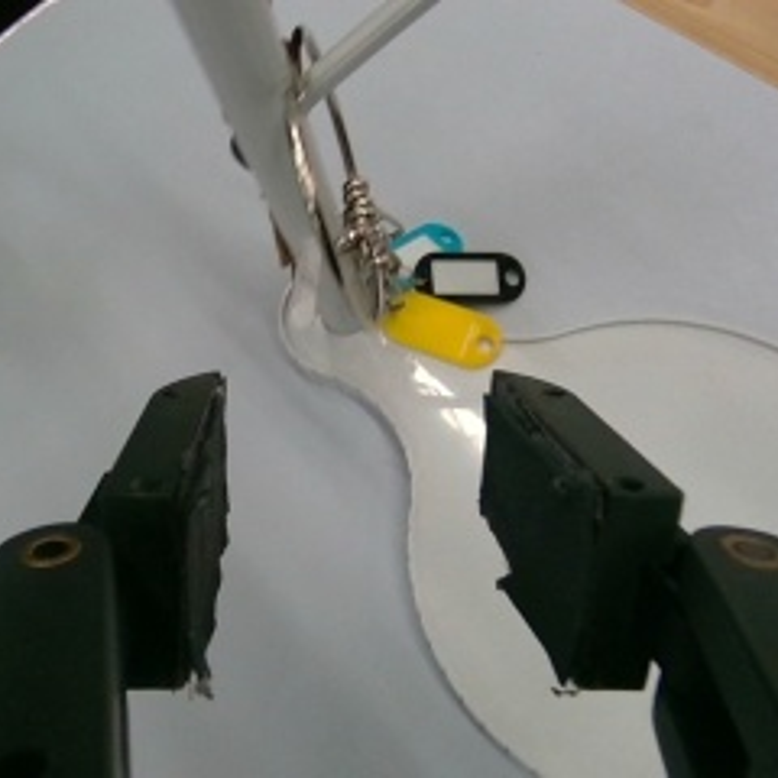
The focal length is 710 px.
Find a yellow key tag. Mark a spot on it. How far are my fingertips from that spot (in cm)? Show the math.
Where the fingertips would meet: at (352, 429), depth ≈ 11.2 cm
Yellow key tag: at (445, 325), depth ≈ 27.9 cm
Ahead = object depth - fingertip depth = 27.9 - 11.2 = 16.7 cm
Right of the fingertips ≈ 5.0 cm
Down from the fingertips ≈ -3.1 cm
Total distance = sqrt(ahead^2 + right^2 + down^2) = sqrt(16.7^2 + 5.0^2 + (-3.1)^2) = 17.7 cm
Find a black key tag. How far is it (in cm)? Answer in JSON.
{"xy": [471, 273], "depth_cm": 29.2}
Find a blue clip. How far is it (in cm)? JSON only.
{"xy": [429, 238], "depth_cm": 30.5}
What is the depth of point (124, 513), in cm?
7.2
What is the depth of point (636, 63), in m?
0.313
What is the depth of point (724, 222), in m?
0.279
